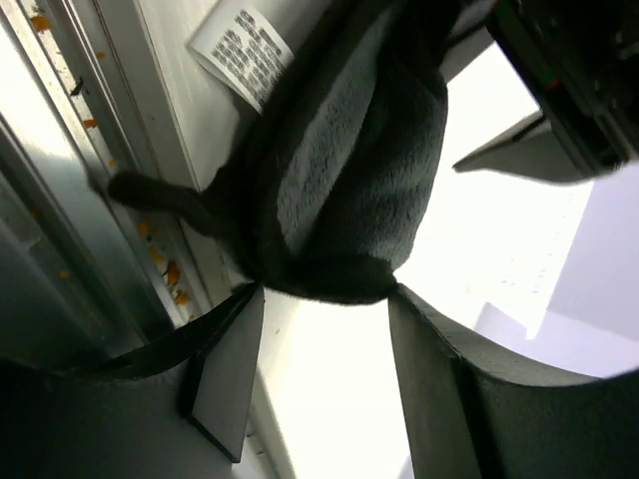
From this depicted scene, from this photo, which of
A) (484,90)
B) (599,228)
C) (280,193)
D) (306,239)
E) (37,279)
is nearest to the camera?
(37,279)

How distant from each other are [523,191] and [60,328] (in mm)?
571

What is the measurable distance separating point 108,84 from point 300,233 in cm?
6.9

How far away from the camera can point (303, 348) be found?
8.03 inches

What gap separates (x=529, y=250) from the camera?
525 millimetres

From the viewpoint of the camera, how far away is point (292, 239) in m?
0.132

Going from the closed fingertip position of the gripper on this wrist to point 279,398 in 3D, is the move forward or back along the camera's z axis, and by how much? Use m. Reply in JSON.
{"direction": "forward", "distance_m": 0.049}

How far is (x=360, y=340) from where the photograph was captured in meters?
0.276

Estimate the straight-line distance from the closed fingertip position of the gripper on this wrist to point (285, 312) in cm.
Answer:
3.5

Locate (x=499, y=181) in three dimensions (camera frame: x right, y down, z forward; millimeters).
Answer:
(243, -91, 551)

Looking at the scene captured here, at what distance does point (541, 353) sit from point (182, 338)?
0.943 meters

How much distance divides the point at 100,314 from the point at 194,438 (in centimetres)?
4.5

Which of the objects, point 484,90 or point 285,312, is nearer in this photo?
point 285,312

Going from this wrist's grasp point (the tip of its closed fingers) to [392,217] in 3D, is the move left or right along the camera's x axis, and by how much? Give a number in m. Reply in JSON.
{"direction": "right", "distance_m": 0.025}

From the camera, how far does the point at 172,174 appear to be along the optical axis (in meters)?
0.114

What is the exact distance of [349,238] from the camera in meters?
0.138

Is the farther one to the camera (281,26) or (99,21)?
(281,26)

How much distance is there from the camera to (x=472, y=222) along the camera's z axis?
47.6cm

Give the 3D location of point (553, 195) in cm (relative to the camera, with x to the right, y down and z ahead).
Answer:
(29.9, -6.7, 51.5)

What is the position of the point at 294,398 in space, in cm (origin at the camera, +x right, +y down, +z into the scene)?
(-1.8, 8.3, 21.4)

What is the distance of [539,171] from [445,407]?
0.098 m

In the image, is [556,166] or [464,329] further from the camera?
[556,166]

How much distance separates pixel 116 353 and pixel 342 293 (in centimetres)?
7.3

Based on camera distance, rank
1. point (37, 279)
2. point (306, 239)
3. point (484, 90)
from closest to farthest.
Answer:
1. point (37, 279)
2. point (306, 239)
3. point (484, 90)

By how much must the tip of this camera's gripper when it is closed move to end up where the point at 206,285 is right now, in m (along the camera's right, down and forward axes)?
(-0.044, -0.003, -0.003)

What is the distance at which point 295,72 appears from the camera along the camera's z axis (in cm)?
12.7

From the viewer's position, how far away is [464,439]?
6.7cm
